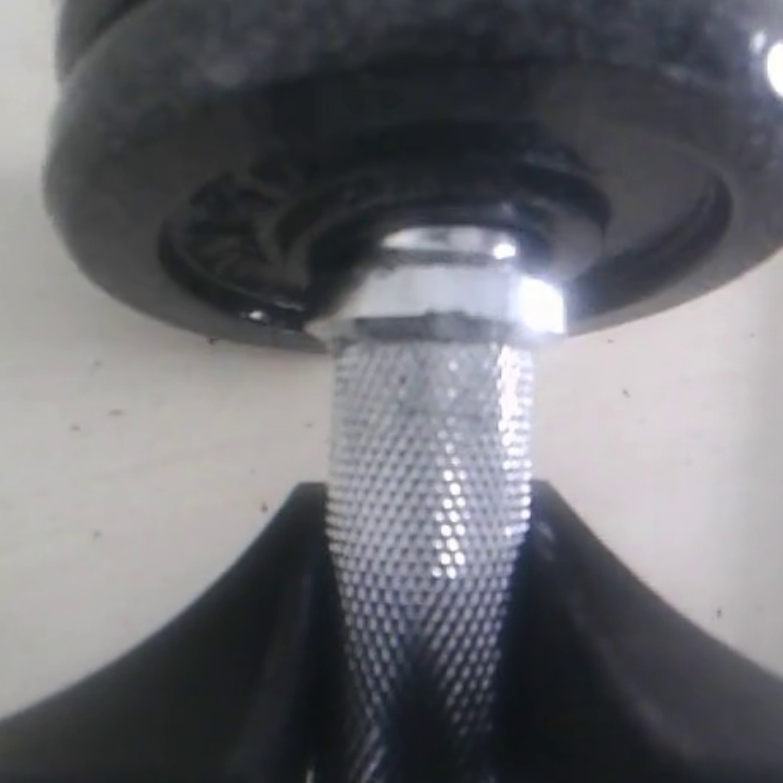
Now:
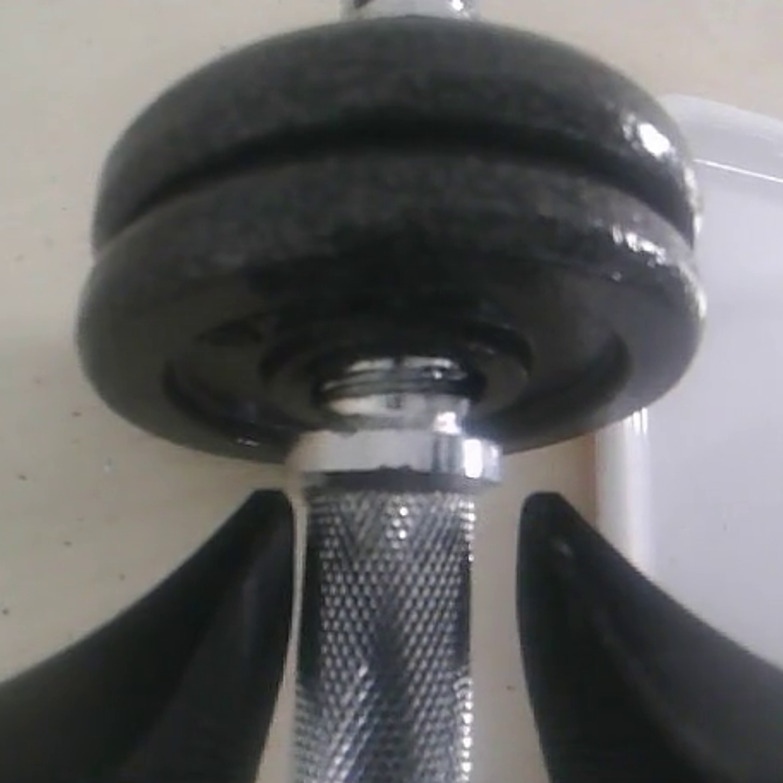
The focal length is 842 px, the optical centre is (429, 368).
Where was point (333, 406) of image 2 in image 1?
moved
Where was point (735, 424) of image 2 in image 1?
out of view
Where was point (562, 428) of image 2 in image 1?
moved
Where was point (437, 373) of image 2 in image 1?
moved
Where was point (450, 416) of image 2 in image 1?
moved
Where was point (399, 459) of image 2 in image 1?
moved
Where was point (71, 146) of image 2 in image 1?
hidden
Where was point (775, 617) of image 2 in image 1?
out of view
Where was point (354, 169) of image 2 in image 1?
moved
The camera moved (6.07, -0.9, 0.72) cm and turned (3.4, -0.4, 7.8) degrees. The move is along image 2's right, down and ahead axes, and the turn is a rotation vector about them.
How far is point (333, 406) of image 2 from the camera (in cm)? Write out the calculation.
In image 1: it moved, so can't triangulate
Estimated depth ≈ 10.7 cm
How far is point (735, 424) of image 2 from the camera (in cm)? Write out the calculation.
In image 1: out of view, so can't triangulate
Estimated depth ≈ 21.4 cm
